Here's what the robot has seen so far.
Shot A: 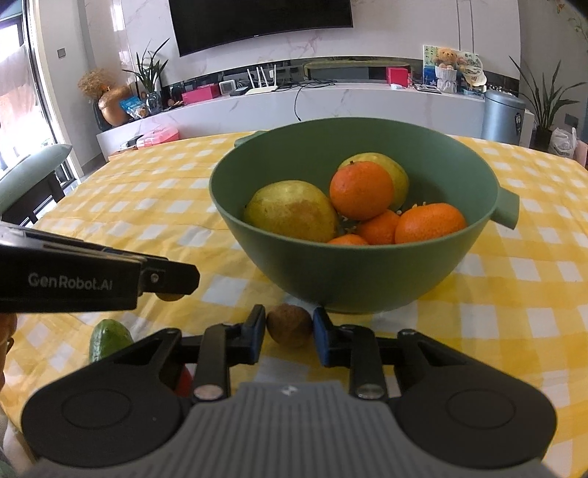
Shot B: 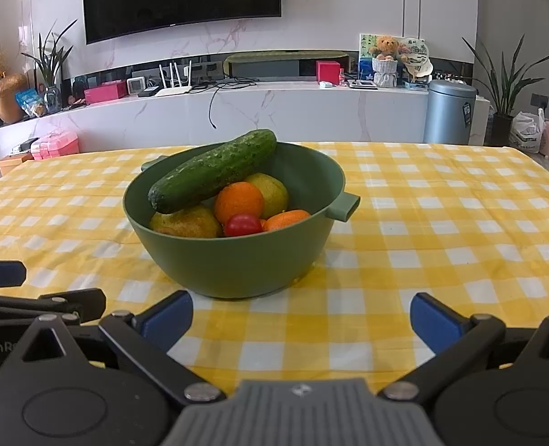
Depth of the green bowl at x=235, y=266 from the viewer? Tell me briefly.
Somewhere near 23.0 cm.
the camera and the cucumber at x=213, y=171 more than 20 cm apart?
yep
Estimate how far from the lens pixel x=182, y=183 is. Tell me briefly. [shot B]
Roughly 26.5 cm.
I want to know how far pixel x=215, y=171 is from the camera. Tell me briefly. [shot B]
Close to 28.8 cm.
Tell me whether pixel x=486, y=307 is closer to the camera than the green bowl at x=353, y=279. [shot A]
nope
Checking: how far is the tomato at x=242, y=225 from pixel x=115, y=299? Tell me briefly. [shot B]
The distance is about 13.9 cm.
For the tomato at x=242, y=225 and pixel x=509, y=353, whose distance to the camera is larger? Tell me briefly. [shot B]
Looks like the tomato at x=242, y=225.
